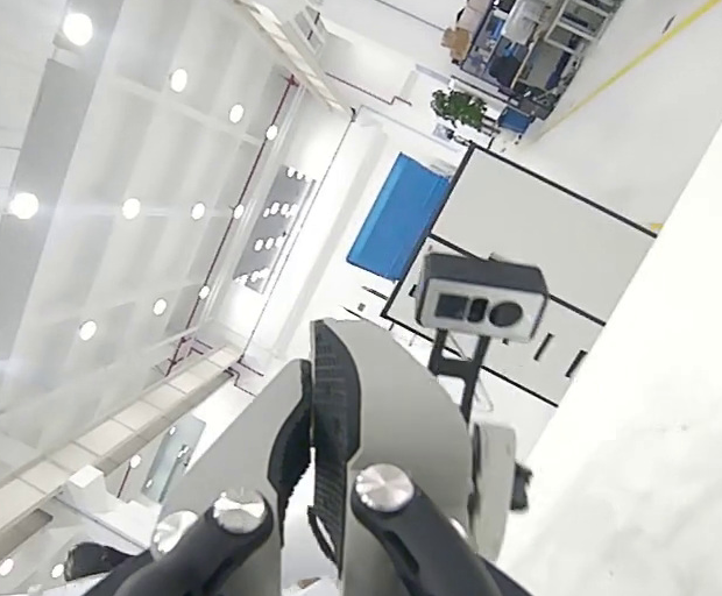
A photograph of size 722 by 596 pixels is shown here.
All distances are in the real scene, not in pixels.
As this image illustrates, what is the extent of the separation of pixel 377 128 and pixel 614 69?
2.54m

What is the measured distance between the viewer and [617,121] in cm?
431.5

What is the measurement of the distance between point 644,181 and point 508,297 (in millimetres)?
3318

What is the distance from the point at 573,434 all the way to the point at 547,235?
173.2cm

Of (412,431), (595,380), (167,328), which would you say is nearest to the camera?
(412,431)

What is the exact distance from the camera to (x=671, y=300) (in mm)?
517

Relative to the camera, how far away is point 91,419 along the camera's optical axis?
18.359 ft

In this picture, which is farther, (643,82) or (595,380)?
(643,82)

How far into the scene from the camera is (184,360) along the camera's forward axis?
6.87 m

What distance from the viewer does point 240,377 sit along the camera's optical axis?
6805 mm

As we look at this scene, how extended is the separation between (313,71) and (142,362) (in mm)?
3704

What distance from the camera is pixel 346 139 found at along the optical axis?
6849mm

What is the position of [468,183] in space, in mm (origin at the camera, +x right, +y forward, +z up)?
(397, 2209, 439)

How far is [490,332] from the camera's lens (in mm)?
319

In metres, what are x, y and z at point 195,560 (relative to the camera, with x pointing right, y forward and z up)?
(-0.023, 0.075, -0.037)

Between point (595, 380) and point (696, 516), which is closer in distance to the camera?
point (696, 516)

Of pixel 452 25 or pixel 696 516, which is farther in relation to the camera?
pixel 452 25

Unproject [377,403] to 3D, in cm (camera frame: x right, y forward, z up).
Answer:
(0.3, 10.5, -1.9)

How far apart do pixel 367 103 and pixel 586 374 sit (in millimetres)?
6685

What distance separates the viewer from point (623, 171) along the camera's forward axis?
3.65m

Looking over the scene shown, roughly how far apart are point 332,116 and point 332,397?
7138 mm

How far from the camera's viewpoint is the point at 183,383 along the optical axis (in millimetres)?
6623

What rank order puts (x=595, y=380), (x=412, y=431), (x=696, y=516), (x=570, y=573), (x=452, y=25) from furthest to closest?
1. (x=452, y=25)
2. (x=595, y=380)
3. (x=570, y=573)
4. (x=696, y=516)
5. (x=412, y=431)
